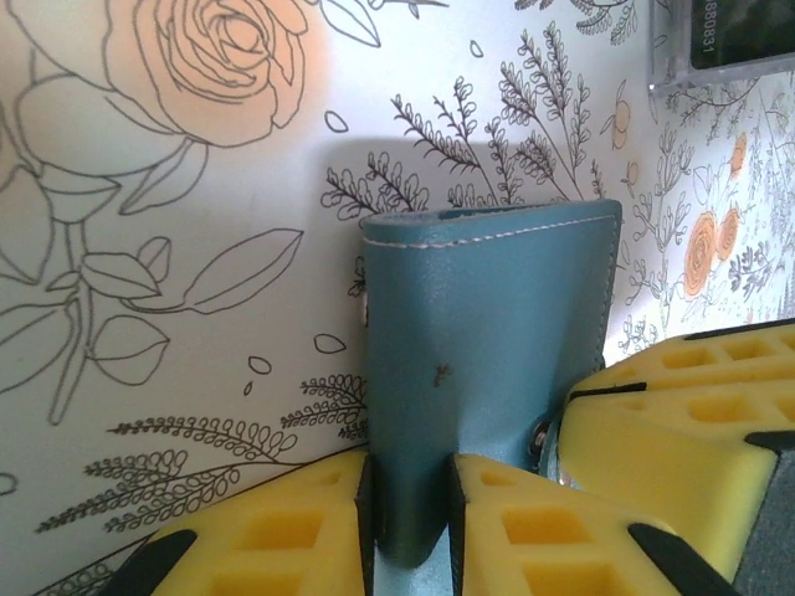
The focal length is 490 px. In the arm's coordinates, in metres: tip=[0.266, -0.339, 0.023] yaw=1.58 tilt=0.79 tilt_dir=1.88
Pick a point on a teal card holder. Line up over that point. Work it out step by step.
Teal card holder: at (497, 348)
Where the gripper would land: (411, 475)
Gap right in the image ≈ 0.013 m
Gap up in the image ≈ 0.025 m
Image right, in the arm's axes = (cos(yaw), sin(yaw)) = (cos(1.58), sin(1.58)) = (-0.009, 1.000)
Image up, in the arm's axes = (-sin(yaw), cos(yaw)) = (-1.000, -0.009)
Move = gap right × image right + gap up × image up = 0.013 × (-0.009, 1.000) + 0.025 × (-1.000, -0.009) = (-0.025, 0.013) m
Goal = tip + move = (0.266, -0.339) + (-0.025, 0.013) = (0.241, -0.326) m
Length of the move = √((-0.025)² + 0.013²) = 0.028 m
Already lined up (within 0.02 m)? 0.028 ≥ 0.02, so no
